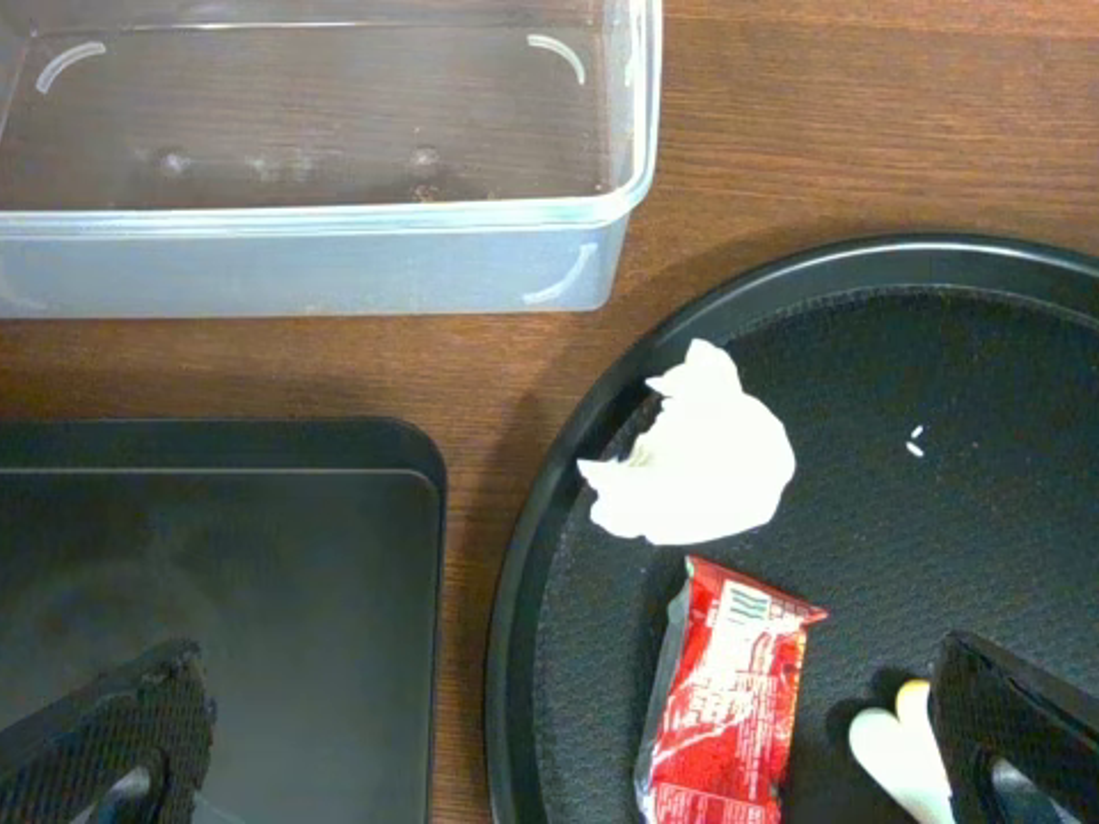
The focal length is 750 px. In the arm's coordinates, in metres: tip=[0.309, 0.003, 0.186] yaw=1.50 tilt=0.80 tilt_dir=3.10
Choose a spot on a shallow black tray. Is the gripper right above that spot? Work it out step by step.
Shallow black tray: pixel (58, 545)
Where the gripper would land: (583, 678)
Gap right in the image ≈ -0.211 m
Gap up in the image ≈ 0.046 m
Image right, in the arm's axes = (cos(yaw), sin(yaw)) = (cos(1.50), sin(1.50)) = (0.071, 0.997)
Image up, in the arm's axes = (-sin(yaw), cos(yaw)) = (-0.997, 0.071)
Move = gap right × image right + gap up × image up = -0.211 × (0.071, 0.997) + 0.046 × (-0.997, 0.071) = (-0.061, -0.207) m
New position = tip + move = (0.309, 0.003) + (-0.061, -0.207) = (0.248, -0.204) m
Distance to move = √((-0.061)² + (-0.207)²) = 0.216 m
Lined up (within 0.02 m)? 0.216 ≥ 0.02, so no
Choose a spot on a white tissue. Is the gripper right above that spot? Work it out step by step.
White tissue: pixel (694, 490)
Where the gripper would land: (583, 678)
Gap right in the image ≈ 0.038 m
Gap up in the image ≈ 0.062 m
Image right, in the arm's axes = (cos(yaw), sin(yaw)) = (cos(1.50), sin(1.50)) = (0.071, 0.997)
Image up, in the arm's axes = (-sin(yaw), cos(yaw)) = (-0.997, 0.071)
Move = gap right × image right + gap up × image up = 0.038 × (0.071, 0.997) + 0.062 × (-0.997, 0.071) = (-0.059, 0.042) m
New position = tip + move = (0.309, 0.003) + (-0.059, 0.042) = (0.250, 0.045) m
Distance to move = √((-0.059)² + 0.042²) = 0.072 m
Lined up (within 0.02 m)? 0.072 ≥ 0.02, so no
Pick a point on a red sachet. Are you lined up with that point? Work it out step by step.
Red sachet: pixel (724, 694)
Where the gripper would land: (583, 678)
Gap right in the image ≈ 0.050 m
Gap up in the image ≈ -0.006 m
Image right, in the arm's axes = (cos(yaw), sin(yaw)) = (cos(1.50), sin(1.50)) = (0.071, 0.997)
Image up, in the arm's axes = (-sin(yaw), cos(yaw)) = (-0.997, 0.071)
Move = gap right × image right + gap up × image up = 0.050 × (0.071, 0.997) + (-0.006) × (-0.997, 0.071) = (0.010, 0.049) m
New position = tip + move = (0.309, 0.003) + (0.010, 0.049) = (0.319, 0.052) m
Distance to move = √(0.010² + 0.049²) = 0.050 m
Lined up (within 0.02 m)? 0.050 ≥ 0.02, so no
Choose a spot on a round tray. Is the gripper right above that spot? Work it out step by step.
Round tray: pixel (1086, 534)
Where the gripper would land: (583, 678)
Gap right in the image ≈ 0.199 m
Gap up in the image ≈ 0.055 m
Image right, in the arm's axes = (cos(yaw), sin(yaw)) = (cos(1.50), sin(1.50)) = (0.071, 0.997)
Image up, in the arm's axes = (-sin(yaw), cos(yaw)) = (-0.997, 0.071)
Move = gap right × image right + gap up × image up = 0.199 × (0.071, 0.997) + 0.055 × (-0.997, 0.071) = (-0.041, 0.202) m
New position = tip + move = (0.309, 0.003) + (-0.041, 0.202) = (0.268, 0.205) m
Distance to move = √((-0.041)² + 0.202²) = 0.206 m
Lined up (within 0.02 m)? 0.206 ≥ 0.02, so no
